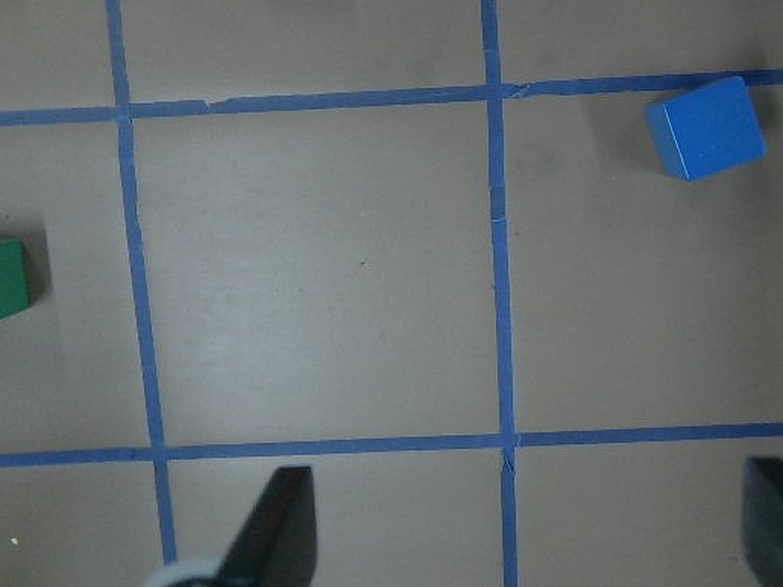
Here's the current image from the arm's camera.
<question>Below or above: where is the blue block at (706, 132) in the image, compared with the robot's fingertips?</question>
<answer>The blue block at (706, 132) appears above the robot's fingertips in the image.</answer>
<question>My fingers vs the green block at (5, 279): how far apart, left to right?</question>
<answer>320 mm left.</answer>
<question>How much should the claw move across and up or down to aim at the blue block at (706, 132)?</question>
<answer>124 mm right and 88 mm up in the end effector's frame.</answer>
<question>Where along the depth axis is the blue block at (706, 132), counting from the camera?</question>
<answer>The depth is 411 mm.</answer>
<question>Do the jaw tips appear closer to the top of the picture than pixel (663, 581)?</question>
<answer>Yes.</answer>
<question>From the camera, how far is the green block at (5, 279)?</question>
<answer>About 458 mm.</answer>
